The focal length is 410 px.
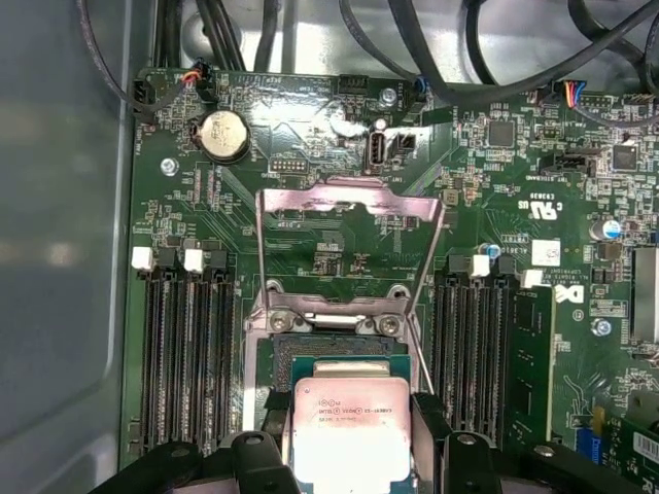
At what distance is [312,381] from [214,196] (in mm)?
90

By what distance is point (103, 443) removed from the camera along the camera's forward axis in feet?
0.554

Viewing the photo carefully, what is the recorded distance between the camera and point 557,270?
0.610ft

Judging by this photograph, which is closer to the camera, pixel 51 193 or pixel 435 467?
pixel 435 467

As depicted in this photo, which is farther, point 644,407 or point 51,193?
point 644,407

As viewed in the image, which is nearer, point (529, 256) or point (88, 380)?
point (88, 380)

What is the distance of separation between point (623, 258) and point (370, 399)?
136 mm

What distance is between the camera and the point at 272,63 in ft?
0.650

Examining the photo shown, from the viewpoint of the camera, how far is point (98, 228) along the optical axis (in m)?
0.159

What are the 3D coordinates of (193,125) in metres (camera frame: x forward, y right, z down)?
(0.177, -0.059, -0.056)

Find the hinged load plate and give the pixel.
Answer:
(309, 201)

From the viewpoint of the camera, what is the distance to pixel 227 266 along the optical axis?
0.165m

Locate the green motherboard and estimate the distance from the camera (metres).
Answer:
[206, 206], 0.181 metres

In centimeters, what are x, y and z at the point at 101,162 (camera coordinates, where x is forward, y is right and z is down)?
(15.9, -8.9, -3.6)

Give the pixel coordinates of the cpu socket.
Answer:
(281, 361)

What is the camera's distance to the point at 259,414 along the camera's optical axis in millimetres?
178

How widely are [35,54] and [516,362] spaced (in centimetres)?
20.6

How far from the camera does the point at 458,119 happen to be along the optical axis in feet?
0.608

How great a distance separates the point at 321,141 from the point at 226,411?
12.7 cm

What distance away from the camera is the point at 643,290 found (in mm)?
180
